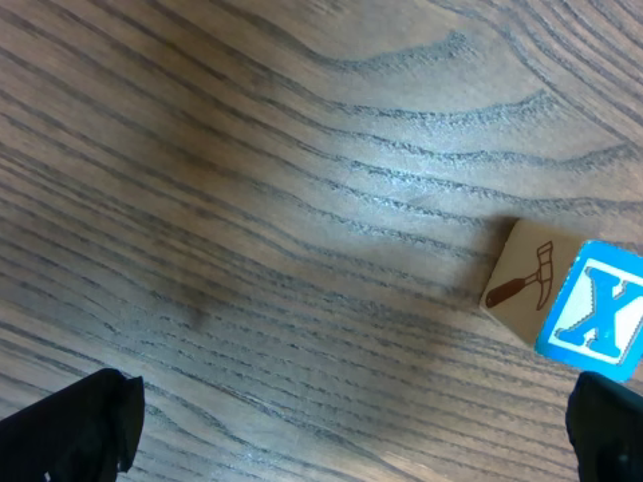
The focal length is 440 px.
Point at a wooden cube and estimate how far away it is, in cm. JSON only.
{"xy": [580, 295], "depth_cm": 10.5}
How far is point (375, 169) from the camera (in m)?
0.123
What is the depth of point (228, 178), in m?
0.119
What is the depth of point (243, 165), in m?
0.118
